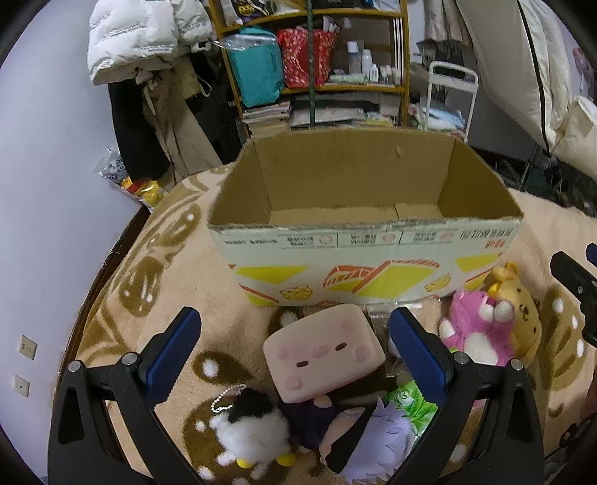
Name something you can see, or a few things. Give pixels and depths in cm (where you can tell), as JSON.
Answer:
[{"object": "pink square plush", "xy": [322, 356], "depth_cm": 12.7}, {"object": "lavender-haired doll", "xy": [366, 437]}, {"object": "pink bear", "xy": [474, 328], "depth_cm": 14.4}, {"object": "white fluffy plush", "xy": [250, 432], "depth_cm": 12.0}, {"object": "green packet", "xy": [408, 402], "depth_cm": 12.3}]

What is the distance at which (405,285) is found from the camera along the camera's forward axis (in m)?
0.178

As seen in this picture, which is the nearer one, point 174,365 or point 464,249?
point 174,365

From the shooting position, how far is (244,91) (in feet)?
2.370

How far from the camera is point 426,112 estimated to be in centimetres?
59.3

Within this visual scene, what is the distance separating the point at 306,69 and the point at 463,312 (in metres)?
0.861

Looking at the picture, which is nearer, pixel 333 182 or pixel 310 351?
pixel 310 351

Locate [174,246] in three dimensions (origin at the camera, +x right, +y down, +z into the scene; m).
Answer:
(-0.175, 0.005, 0.302)

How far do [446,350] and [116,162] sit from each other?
1.117 metres

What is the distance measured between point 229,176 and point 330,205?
15.5 centimetres

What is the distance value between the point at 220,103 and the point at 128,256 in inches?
32.77

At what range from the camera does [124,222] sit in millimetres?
932

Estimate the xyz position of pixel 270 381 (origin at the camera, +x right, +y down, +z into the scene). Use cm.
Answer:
(-2.2, 12.1, 17.7)

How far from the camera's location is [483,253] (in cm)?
14.0

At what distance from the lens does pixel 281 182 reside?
0.895 feet

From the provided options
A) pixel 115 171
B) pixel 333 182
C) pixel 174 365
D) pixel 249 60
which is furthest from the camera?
pixel 115 171

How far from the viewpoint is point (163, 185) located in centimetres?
87.8

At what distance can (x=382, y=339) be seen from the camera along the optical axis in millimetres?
183
